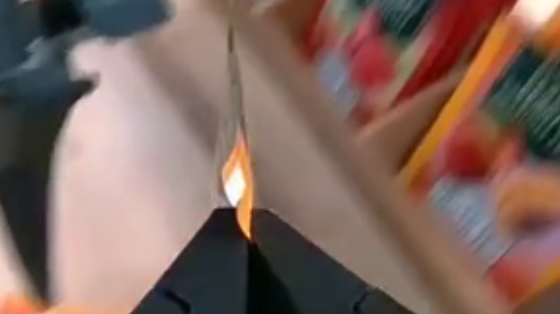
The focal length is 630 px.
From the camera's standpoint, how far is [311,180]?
10.74 inches

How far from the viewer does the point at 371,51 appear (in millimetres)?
244

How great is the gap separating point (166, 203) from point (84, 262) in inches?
1.78

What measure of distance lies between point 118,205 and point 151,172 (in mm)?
22

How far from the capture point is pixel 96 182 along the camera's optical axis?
29.9cm

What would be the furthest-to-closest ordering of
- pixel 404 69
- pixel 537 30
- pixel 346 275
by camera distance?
1. pixel 404 69
2. pixel 537 30
3. pixel 346 275

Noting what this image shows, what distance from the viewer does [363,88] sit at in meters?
0.249

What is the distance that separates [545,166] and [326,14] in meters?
0.108

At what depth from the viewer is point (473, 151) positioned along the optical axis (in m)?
0.207

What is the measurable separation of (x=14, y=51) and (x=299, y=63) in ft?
0.452

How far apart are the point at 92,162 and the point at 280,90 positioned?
9.9 cm

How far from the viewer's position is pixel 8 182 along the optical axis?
0.603 ft

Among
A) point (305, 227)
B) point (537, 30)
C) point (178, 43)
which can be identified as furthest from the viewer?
point (178, 43)

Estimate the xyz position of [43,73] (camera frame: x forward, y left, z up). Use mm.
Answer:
(179, 70, 25)

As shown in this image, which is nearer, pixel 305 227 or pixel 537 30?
pixel 537 30

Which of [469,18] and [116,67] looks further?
[116,67]

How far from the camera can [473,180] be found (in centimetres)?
20.5

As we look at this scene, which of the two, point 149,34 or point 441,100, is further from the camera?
point 149,34

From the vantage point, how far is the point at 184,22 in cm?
33.8

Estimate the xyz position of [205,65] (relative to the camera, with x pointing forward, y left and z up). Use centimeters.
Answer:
(31.9, 3.8, 4.7)

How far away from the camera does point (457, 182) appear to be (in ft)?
0.684

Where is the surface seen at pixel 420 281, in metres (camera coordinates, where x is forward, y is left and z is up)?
(0.237, -0.049, -0.044)
